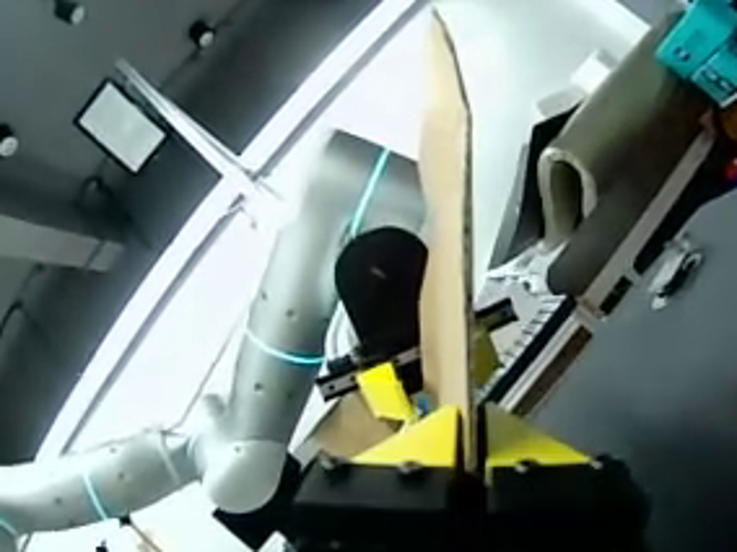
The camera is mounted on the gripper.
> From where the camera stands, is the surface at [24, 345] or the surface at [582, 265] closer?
the surface at [582, 265]
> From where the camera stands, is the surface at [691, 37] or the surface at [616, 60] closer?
the surface at [691, 37]
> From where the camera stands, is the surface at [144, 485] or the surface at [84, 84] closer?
the surface at [144, 485]
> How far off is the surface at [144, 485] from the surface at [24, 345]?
12.9 feet
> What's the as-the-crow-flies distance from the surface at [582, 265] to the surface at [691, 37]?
3.1 feet
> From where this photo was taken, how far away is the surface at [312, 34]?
10.9 feet
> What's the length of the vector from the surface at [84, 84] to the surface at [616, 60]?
10.6 feet
